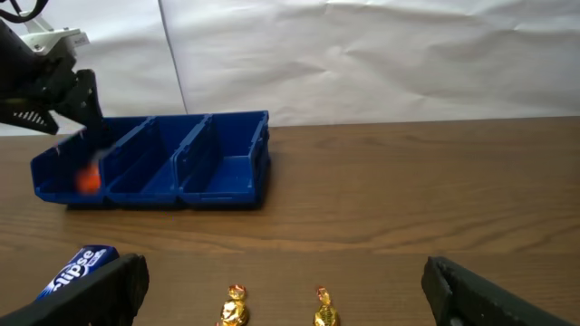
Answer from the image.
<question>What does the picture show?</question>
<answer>A wooden table with a row of blue bins, a blue pack with white lettering and two shiny gold items, with a blurry orange-red object at the left bin, part of a dark robot arm at the upper left and a white sheet behind.</answer>
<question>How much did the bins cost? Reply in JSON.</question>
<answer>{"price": null, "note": "The price can't be told from the photo."}</answer>
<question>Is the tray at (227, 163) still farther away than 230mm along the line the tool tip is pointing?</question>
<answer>yes</answer>
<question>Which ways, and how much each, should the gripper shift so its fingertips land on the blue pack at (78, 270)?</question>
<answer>You'd move 206mm left, 150mm down and 125mm forward.</answer>
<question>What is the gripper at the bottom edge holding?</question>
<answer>It isn't holding anything; its fingers are open.</answer>
